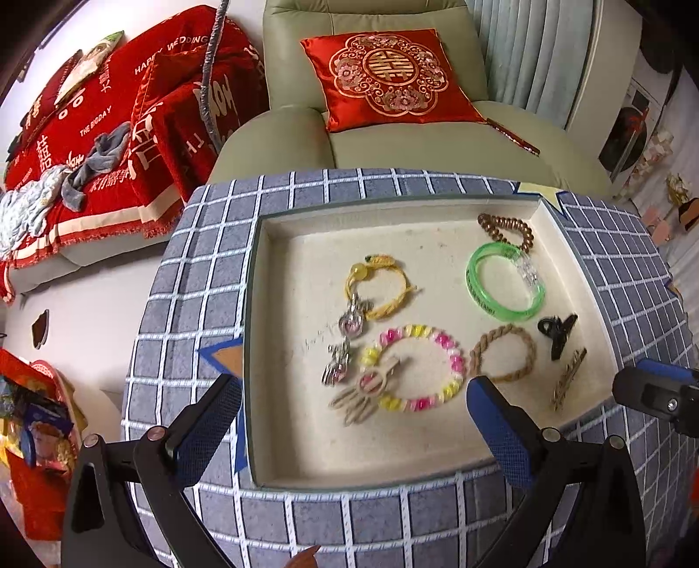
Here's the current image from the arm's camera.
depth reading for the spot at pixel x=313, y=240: 23.9 cm
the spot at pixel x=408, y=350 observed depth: 18.6 cm
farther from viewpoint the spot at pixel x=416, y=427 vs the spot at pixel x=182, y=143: the spot at pixel x=182, y=143
